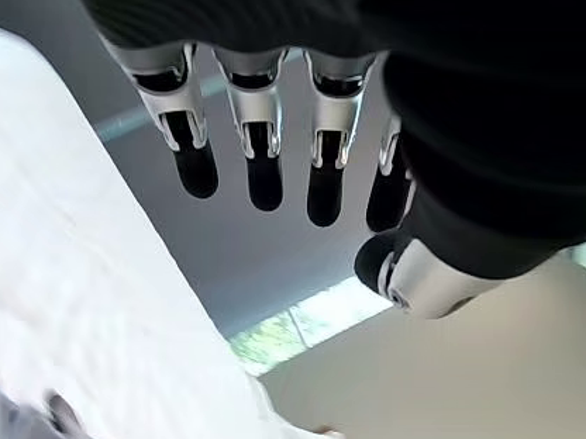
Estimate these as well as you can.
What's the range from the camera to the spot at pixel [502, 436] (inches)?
Roughly 49.8 inches
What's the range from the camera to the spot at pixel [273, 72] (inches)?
Roughly 6.7 inches
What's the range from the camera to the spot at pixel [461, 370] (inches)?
Roughly 58.8 inches
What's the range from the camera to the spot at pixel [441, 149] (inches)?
Roughly 2.8 inches
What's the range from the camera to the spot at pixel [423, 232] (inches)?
Roughly 3.9 inches
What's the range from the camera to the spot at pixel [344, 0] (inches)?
Roughly 2.5 inches
